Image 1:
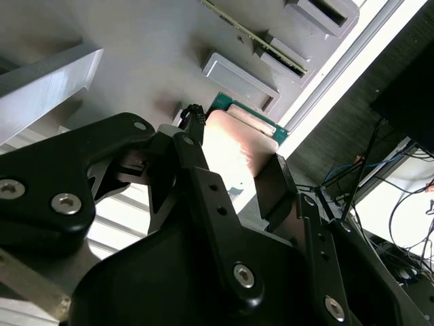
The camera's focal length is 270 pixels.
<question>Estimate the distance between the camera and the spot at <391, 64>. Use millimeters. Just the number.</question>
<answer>1005</answer>
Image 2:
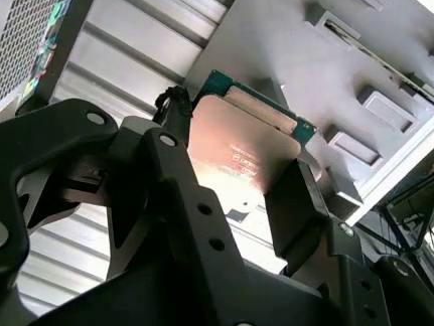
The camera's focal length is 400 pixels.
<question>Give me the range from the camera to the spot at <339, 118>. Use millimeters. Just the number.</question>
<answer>377</answer>
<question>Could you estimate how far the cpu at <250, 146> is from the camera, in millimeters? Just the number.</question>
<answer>151</answer>
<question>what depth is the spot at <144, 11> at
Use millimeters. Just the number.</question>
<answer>332</answer>
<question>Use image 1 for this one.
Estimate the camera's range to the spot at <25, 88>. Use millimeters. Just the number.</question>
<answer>115</answer>
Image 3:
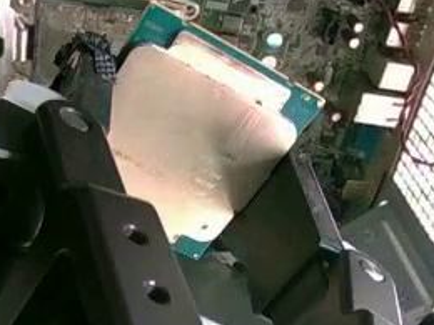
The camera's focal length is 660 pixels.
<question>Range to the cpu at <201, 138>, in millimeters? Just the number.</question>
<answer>153</answer>
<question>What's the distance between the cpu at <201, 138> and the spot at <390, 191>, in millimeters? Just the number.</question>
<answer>227</answer>
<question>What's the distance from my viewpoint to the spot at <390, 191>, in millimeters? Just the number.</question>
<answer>358</answer>
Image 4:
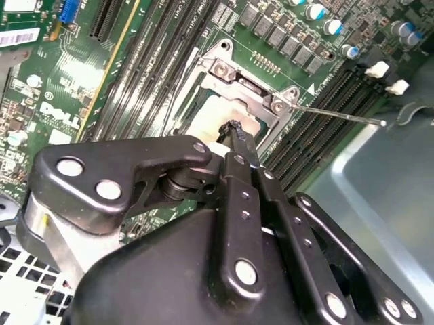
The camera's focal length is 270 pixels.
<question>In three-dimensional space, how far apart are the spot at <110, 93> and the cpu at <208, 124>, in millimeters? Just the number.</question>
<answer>67</answer>
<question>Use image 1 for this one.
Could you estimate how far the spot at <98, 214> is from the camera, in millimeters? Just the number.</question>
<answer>281</answer>
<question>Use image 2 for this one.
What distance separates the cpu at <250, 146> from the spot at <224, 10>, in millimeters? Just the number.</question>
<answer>218</answer>
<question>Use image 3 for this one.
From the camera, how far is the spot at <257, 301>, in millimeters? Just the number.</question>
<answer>145</answer>
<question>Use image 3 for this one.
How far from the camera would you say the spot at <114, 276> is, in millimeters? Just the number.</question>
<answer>79</answer>
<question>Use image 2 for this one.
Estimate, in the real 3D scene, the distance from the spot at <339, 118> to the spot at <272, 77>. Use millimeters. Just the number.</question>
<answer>76</answer>
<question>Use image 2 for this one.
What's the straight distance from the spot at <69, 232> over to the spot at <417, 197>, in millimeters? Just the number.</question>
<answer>1249</answer>
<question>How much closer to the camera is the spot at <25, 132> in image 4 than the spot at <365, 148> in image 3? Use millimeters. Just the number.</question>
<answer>196</answer>
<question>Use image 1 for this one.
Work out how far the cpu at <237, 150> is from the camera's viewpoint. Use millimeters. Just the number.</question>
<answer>152</answer>
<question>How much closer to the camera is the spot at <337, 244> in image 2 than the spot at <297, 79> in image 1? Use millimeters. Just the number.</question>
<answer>63</answer>
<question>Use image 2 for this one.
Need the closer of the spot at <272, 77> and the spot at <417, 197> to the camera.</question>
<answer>spot at <272, 77></answer>
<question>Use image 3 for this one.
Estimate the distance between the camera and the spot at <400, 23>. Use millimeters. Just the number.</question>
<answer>341</answer>
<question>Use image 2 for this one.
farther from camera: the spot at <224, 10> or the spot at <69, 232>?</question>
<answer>spot at <69, 232></answer>
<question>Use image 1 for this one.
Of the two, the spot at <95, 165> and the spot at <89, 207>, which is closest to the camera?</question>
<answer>spot at <89, 207></answer>
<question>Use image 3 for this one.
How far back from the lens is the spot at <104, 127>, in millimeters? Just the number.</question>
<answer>123</answer>
